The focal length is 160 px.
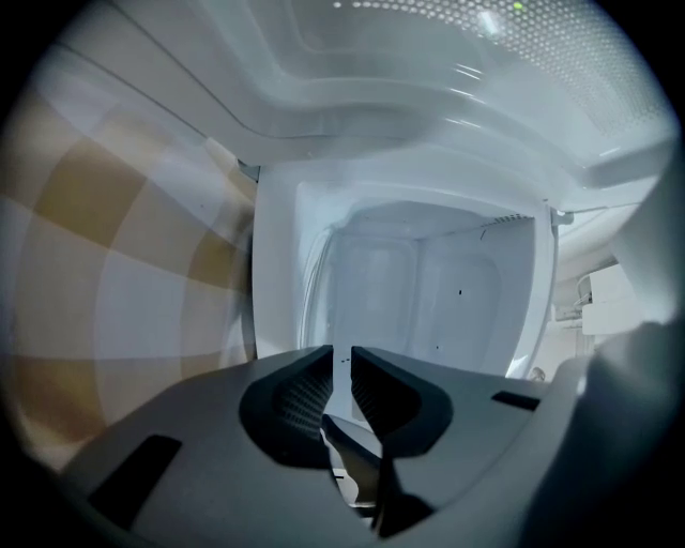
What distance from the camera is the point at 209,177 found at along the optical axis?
0.065 m

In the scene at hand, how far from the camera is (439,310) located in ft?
0.834

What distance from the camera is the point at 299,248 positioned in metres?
0.106

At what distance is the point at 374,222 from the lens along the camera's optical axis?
0.271m

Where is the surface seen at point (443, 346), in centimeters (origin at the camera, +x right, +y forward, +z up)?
(16.8, 22.7, -12.3)

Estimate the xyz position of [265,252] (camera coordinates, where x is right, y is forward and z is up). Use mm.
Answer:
(-46, 94, 12)

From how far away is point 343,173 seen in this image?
0.084 meters

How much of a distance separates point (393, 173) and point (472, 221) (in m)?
0.117

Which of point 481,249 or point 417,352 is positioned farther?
point 417,352

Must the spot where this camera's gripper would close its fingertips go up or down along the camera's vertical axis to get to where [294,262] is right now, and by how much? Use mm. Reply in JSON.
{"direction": "up", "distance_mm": 59}

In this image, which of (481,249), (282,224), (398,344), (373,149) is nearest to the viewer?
(373,149)

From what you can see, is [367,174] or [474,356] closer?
[367,174]

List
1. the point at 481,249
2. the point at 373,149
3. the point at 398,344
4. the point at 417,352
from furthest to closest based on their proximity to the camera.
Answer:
1. the point at 398,344
2. the point at 417,352
3. the point at 481,249
4. the point at 373,149

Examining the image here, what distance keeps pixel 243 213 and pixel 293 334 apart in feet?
0.296

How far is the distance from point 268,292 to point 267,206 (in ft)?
0.177

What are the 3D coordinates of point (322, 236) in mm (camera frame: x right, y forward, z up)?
(-22, 184, 42)

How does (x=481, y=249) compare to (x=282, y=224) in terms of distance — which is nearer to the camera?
(x=282, y=224)

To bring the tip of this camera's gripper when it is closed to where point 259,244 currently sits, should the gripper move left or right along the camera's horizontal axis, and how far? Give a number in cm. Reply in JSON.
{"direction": "left", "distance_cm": 5.8}

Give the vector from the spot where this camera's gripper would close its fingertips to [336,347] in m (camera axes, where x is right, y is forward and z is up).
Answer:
(-0.019, 0.247, -0.123)

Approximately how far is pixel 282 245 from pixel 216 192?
5.0 cm

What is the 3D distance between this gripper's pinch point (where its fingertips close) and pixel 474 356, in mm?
176

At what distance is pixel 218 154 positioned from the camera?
2.57 inches

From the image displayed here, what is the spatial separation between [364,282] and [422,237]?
5.99 inches

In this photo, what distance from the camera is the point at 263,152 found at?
0.065 m

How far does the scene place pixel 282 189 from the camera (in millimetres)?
89

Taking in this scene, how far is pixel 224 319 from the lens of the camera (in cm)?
9.0

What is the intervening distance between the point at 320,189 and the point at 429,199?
0.074 metres
